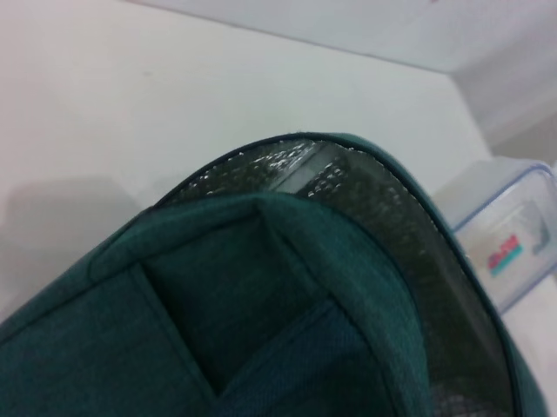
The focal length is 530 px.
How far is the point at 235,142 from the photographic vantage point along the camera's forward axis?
458 mm

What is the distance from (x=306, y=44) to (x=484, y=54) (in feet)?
1.235

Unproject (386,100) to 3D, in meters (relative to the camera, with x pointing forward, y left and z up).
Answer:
(0.691, -0.148, 0.144)

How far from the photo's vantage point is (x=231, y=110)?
47.3 centimetres

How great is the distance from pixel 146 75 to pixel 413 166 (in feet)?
1.240

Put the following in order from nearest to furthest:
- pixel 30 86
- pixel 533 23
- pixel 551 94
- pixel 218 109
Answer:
pixel 30 86 → pixel 218 109 → pixel 533 23 → pixel 551 94

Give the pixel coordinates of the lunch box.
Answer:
[509,239]

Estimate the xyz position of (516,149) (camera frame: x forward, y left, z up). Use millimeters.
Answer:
(1568, -714, 180)

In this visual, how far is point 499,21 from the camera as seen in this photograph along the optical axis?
2.417 ft

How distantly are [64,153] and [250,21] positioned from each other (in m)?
0.260

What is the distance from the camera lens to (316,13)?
1.803ft

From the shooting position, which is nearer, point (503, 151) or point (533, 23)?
point (533, 23)

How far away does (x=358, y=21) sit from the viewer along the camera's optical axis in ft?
1.955

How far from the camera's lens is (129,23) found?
0.428 m

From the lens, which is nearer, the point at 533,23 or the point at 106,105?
the point at 106,105

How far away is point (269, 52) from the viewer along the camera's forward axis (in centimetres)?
54.8

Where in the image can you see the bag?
(261, 329)

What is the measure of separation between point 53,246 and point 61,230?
0.011m

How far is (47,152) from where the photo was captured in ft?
1.093
